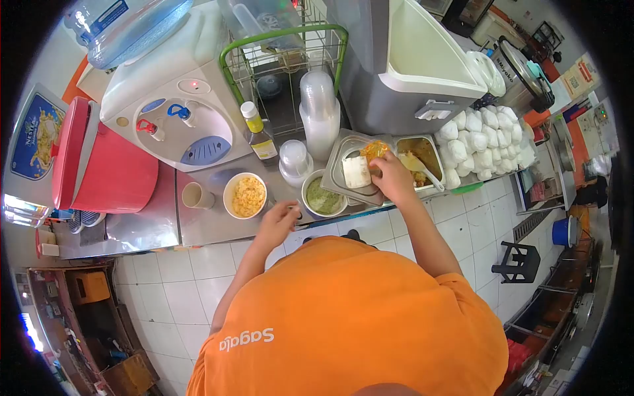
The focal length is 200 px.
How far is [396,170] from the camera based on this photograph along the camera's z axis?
16.06 inches

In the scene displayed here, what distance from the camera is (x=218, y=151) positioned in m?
0.531

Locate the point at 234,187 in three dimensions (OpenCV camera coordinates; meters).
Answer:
(-0.238, -0.045, 0.575)

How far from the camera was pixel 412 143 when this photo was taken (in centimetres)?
61.3

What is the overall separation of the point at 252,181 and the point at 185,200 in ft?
0.726

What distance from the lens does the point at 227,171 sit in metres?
0.664

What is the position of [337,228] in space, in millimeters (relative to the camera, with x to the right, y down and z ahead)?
(159, 184, 1440)

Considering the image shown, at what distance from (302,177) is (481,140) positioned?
615 millimetres

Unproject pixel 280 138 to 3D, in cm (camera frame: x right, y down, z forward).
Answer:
(-11.0, -20.7, 62.3)

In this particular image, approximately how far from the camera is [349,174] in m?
0.503

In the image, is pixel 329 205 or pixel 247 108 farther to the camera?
pixel 329 205

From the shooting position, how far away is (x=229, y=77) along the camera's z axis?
0.312m

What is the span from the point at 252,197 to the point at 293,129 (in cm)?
24.2

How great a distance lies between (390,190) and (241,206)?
409 millimetres

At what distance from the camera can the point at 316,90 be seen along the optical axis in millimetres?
343

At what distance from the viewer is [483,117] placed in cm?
56.4

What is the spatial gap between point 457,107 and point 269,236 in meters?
0.545

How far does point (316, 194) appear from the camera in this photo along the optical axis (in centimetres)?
56.2

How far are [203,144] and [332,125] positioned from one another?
38.2 centimetres
